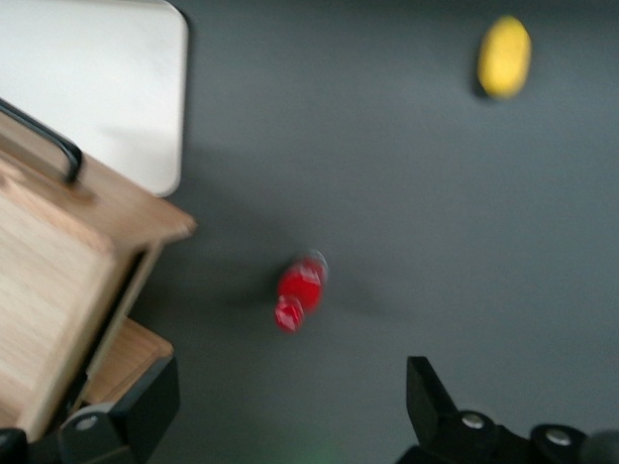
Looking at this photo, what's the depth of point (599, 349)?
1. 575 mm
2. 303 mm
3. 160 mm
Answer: 1
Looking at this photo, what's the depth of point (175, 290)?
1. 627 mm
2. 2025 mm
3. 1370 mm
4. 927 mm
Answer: 1
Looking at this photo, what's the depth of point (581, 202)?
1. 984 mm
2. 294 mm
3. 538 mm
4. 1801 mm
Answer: 3
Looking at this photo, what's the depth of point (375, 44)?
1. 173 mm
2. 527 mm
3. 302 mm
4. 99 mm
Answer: 2
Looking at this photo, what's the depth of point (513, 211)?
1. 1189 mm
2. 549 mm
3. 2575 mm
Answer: 2
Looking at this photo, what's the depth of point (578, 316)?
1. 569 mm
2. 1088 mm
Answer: 1
